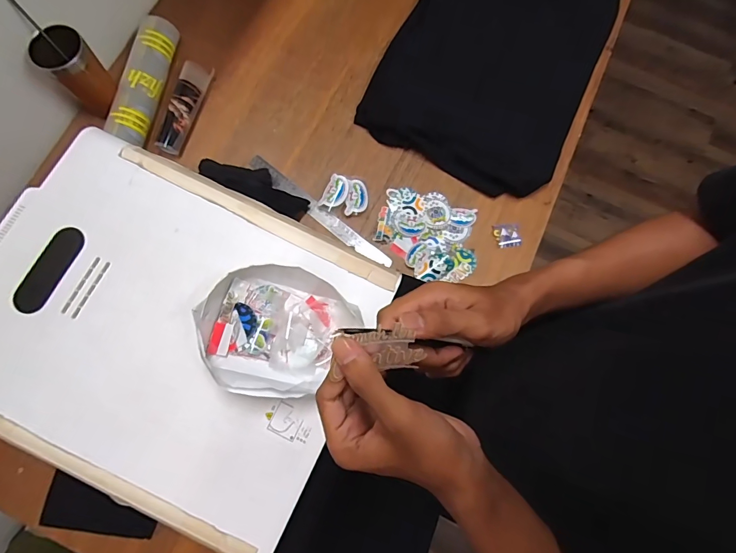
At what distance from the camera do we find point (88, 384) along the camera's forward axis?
50.1 cm

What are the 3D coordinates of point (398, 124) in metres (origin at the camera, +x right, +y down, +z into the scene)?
(0.054, -0.273, 0.733)

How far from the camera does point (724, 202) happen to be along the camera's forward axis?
1.097 feet

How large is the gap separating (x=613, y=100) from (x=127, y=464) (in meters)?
2.107

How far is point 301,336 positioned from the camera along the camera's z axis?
517 millimetres

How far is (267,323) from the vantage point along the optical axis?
0.514 metres

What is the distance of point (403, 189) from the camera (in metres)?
0.759

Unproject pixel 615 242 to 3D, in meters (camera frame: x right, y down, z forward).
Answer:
(0.229, -0.032, 0.376)

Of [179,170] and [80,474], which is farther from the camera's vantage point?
[179,170]

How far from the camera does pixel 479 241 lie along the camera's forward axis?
2.454 ft

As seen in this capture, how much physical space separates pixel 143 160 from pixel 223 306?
0.242 meters

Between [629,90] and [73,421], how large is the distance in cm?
220.4

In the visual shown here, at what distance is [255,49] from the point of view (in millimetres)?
811

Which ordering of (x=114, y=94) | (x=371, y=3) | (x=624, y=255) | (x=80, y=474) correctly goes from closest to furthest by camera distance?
(x=624, y=255) → (x=80, y=474) → (x=114, y=94) → (x=371, y=3)

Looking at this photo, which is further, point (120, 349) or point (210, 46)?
point (210, 46)

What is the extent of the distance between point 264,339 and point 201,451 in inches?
5.91

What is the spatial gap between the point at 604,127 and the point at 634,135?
0.131 m

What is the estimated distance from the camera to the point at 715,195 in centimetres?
35.0

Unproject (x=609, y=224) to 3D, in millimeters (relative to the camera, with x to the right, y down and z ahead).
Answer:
(963, -209, 1622)

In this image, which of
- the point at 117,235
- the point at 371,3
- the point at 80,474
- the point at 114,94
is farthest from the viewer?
the point at 371,3

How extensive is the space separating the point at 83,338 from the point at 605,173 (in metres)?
1.858

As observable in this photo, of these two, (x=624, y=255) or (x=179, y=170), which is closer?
(x=624, y=255)

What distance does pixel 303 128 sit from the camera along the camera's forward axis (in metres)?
0.774
